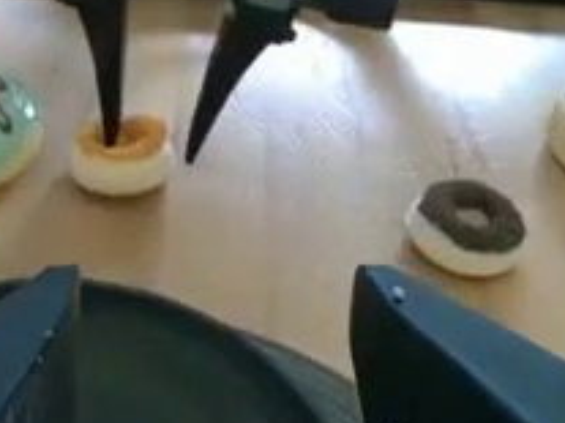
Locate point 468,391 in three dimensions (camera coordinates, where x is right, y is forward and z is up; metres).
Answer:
(0.016, 0.082, -0.016)

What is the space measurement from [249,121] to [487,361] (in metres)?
0.395

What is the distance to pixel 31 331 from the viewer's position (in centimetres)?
8.0

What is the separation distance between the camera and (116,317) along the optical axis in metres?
0.323

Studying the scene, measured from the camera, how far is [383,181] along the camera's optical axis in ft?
1.470

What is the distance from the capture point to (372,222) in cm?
42.3

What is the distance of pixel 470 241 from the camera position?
1.301 feet

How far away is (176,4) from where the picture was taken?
0.560 metres

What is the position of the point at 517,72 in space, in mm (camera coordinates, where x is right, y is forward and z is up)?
(136, 547, 84)

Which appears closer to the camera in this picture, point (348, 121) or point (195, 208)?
point (195, 208)

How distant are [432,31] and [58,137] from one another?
26.0 centimetres

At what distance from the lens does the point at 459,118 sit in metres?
0.502

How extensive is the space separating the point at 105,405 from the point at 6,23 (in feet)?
0.965

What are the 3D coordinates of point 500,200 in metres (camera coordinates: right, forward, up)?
(0.095, 0.416, 0.006)

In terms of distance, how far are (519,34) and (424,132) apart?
143 mm

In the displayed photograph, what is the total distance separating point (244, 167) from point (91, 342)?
0.478 feet

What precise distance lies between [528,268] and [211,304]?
14.5cm

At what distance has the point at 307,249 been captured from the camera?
40.1 centimetres

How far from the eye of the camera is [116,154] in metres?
0.402
